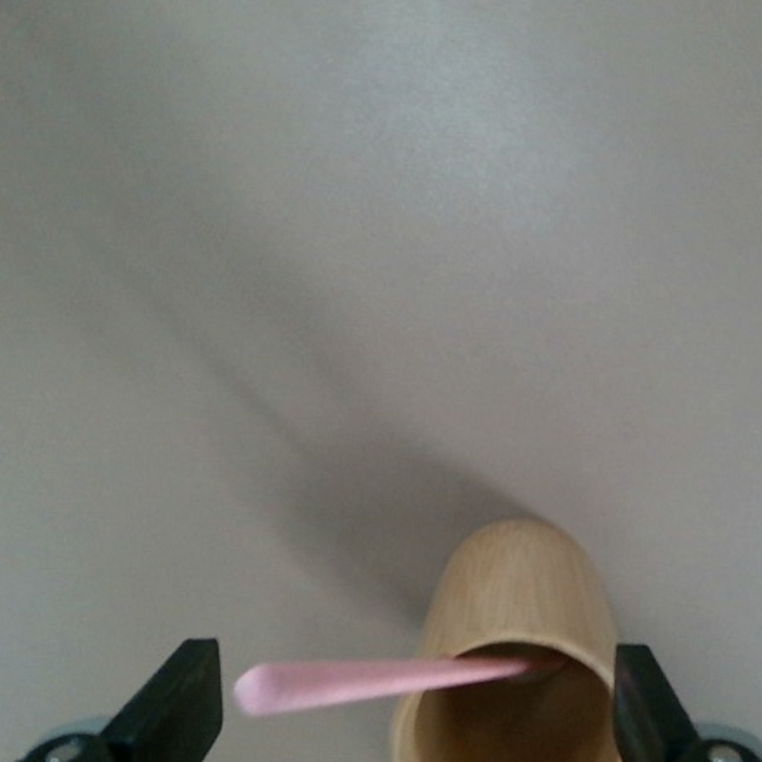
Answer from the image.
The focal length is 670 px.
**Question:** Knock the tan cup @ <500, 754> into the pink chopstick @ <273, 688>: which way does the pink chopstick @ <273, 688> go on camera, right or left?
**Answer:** left

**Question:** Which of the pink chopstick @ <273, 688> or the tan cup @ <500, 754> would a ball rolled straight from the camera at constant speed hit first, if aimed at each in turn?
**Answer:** the pink chopstick

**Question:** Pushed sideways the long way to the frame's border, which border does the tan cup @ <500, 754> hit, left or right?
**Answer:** left

